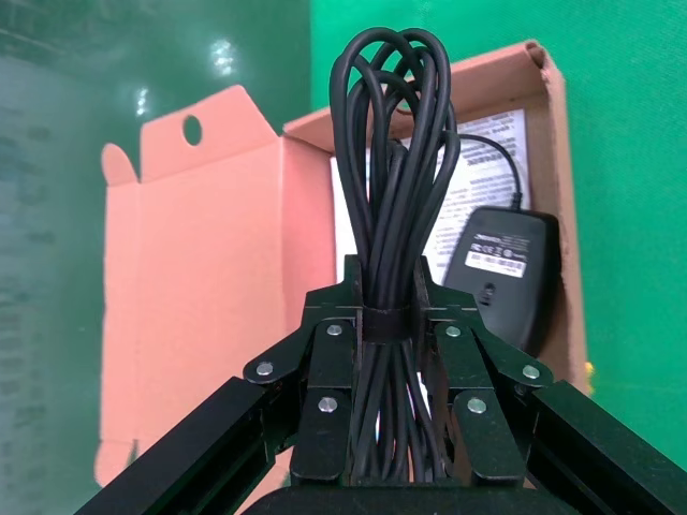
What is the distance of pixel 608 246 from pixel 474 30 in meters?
0.181

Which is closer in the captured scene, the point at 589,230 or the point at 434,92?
the point at 434,92

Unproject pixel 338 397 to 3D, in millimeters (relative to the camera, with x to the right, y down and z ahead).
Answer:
(-1, 30, 98)

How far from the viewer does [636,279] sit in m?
0.265

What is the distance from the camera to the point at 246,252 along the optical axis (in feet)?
1.293

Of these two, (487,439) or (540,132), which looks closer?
(487,439)

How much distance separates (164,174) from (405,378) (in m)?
0.401

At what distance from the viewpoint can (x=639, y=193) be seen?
0.874 ft

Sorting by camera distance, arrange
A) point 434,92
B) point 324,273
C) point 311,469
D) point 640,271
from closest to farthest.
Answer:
point 311,469 < point 434,92 < point 640,271 < point 324,273

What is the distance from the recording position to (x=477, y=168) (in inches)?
12.73

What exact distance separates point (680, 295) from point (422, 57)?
0.210m

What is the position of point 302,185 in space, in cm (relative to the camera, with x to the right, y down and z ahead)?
(-3.4, -5.9, 38.7)

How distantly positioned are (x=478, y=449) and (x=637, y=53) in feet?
0.938

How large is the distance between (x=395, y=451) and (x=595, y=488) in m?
0.075

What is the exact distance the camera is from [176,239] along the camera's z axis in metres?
0.460

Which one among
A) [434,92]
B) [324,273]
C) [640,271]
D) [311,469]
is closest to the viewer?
[311,469]

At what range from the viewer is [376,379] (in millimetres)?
152

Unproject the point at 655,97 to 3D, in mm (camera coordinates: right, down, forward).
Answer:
(181, -93, 264)

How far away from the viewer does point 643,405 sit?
260mm

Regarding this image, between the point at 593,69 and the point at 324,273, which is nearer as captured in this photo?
the point at 593,69

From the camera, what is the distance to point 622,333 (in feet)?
0.880

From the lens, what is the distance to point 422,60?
149 millimetres

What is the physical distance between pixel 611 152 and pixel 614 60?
57 mm
